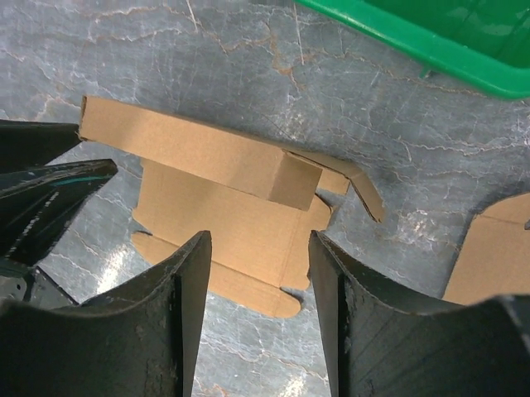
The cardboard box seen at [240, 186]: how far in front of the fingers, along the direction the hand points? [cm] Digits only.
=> 2.2
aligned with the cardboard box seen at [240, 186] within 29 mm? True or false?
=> true
